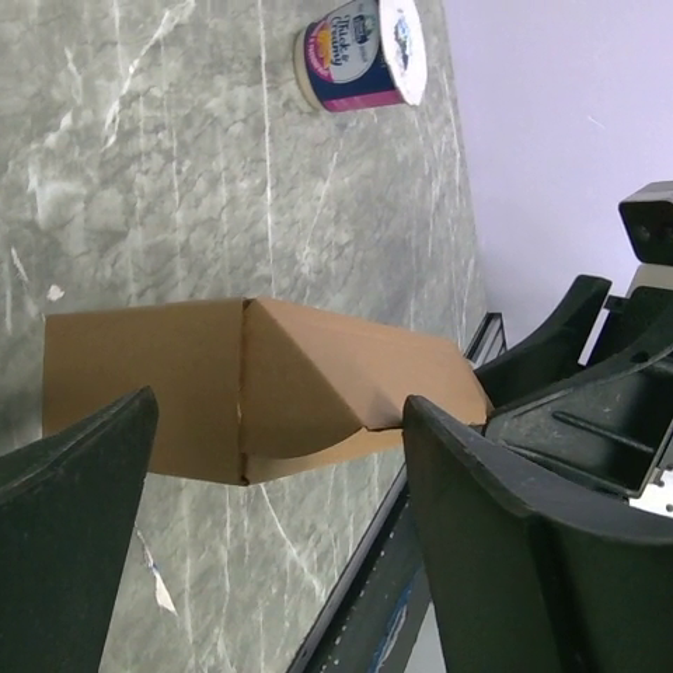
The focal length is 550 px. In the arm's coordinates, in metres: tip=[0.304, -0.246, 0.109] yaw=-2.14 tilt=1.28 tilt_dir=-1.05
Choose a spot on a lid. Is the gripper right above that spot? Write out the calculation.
Lid: at (404, 55)
Where the gripper would land: (276, 405)
Gap right in the picture ~ 0.162 m
Gap up in the picture ~ 0.211 m
Picture right, in the arm's axes = (cos(yaw), sin(yaw)) = (cos(-2.14), sin(-2.14)) = (-0.539, -0.842)
Picture up, in the arm's axes = (-sin(yaw), cos(yaw)) = (0.842, -0.539)
Move = gap right * picture right + gap up * picture up = 0.162 * (-0.539, -0.842) + 0.211 * (0.842, -0.539) = (0.090, -0.250) m
New position = tip + move = (0.304, -0.246) + (0.090, -0.250) = (0.394, -0.496) m
Distance to move = sqrt(0.090**2 + (-0.250)**2) = 0.266 m
Lined up (within 0.02 m)? 0.266 >= 0.02, so no
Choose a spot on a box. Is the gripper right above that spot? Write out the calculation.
Box: at (274, 389)
Where the gripper would land: (276, 405)
Gap right in the picture ~ 0.000 m
Gap up in the picture ~ 0.004 m
Picture right, in the arm's axes = (cos(yaw), sin(yaw)) = (cos(-2.14), sin(-2.14)) = (-0.539, -0.842)
Picture up, in the arm's axes = (-sin(yaw), cos(yaw)) = (0.842, -0.539)
Move = gap right * picture right + gap up * picture up = 0.000 * (-0.539, -0.842) + 0.004 * (0.842, -0.539) = (0.003, -0.002) m
New position = tip + move = (0.304, -0.246) + (0.003, -0.002) = (0.307, -0.248) m
Distance to move = sqrt(0.003**2 + (-0.002)**2) = 0.004 m
Lined up (within 0.02 m)? 0.004 < 0.02, so yes
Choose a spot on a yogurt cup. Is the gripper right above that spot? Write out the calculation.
Yogurt cup: at (361, 59)
Where the gripper would land: (276, 405)
Gap right in the picture ~ 0.137 m
Gap up in the picture ~ 0.201 m
Picture right, in the arm's axes = (cos(yaw), sin(yaw)) = (cos(-2.14), sin(-2.14)) = (-0.539, -0.842)
Picture up, in the arm's axes = (-sin(yaw), cos(yaw)) = (0.842, -0.539)
Move = gap right * picture right + gap up * picture up = 0.137 * (-0.539, -0.842) + 0.201 * (0.842, -0.539) = (0.095, -0.224) m
New position = tip + move = (0.304, -0.246) + (0.095, -0.224) = (0.399, -0.470) m
Distance to move = sqrt(0.095**2 + (-0.224)**2) = 0.243 m
Lined up (within 0.02 m)? 0.243 >= 0.02, so no
